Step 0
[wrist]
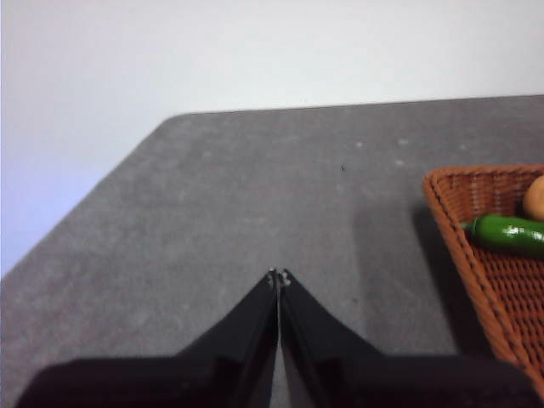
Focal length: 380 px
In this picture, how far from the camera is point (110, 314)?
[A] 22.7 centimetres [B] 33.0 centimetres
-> B
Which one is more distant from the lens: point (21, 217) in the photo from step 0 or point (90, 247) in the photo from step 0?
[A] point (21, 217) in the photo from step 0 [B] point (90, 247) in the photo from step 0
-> A
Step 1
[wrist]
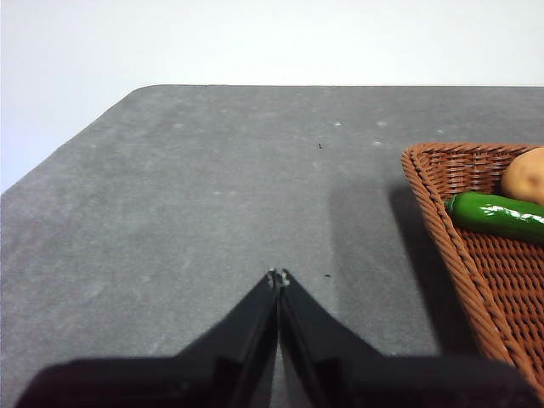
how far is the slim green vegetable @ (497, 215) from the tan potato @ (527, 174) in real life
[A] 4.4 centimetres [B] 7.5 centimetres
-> A
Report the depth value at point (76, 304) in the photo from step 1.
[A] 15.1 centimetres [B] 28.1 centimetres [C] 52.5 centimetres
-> B
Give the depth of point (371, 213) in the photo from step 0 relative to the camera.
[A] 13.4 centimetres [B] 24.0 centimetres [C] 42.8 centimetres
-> C
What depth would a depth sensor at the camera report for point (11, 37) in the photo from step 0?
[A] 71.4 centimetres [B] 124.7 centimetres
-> A
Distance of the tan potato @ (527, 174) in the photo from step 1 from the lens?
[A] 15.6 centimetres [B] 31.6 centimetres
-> B
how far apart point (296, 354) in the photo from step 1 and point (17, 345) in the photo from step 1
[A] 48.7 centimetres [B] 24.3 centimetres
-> B
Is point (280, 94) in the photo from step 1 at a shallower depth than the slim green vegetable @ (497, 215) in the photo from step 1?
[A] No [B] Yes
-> A
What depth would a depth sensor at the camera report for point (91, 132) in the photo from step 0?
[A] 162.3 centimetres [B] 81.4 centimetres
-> B
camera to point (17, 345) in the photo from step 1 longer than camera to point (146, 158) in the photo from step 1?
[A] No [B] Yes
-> A
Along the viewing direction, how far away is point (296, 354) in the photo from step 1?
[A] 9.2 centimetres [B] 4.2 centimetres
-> A
